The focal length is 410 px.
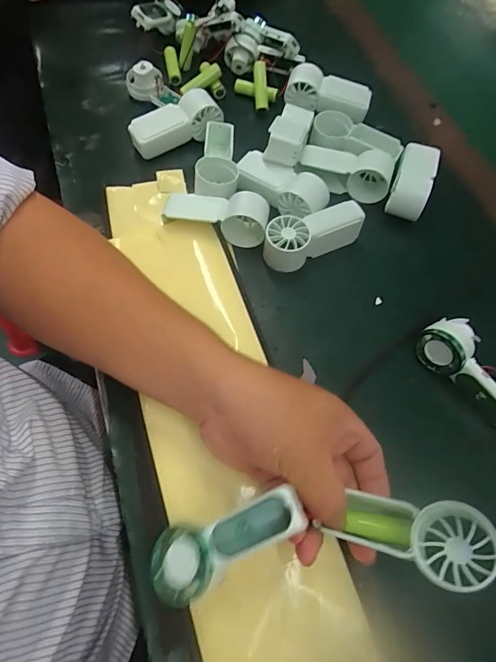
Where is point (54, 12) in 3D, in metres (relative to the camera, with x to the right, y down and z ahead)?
(-0.245, -0.403, 0.513)

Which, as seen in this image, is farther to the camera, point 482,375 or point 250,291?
point 250,291

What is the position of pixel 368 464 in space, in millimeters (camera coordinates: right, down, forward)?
(80, 88, 269)

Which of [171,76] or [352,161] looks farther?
[171,76]

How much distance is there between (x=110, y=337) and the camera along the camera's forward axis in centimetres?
27.0

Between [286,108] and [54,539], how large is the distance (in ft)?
1.39

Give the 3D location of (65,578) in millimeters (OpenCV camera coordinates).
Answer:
(-115, 156, 256)

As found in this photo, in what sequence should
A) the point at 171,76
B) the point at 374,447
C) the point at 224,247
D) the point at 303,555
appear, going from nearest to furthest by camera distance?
the point at 303,555, the point at 374,447, the point at 224,247, the point at 171,76

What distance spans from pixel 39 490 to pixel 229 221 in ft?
0.88

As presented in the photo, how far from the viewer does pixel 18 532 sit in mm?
236

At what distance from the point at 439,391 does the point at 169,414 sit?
0.694ft

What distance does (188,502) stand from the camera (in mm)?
274

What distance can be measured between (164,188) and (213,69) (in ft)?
0.57

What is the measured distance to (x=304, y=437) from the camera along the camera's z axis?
0.22 m

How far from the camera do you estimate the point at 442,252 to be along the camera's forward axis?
1.253 feet

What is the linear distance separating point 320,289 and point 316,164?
0.13 meters

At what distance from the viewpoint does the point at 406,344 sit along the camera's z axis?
0.34m

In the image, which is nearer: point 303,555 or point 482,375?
point 303,555

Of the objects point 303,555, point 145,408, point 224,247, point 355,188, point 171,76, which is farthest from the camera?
point 171,76

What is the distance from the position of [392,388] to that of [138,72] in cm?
41.8

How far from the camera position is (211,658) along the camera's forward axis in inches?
9.53

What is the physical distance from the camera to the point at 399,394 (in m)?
0.33

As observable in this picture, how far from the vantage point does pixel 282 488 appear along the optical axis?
0.22 meters
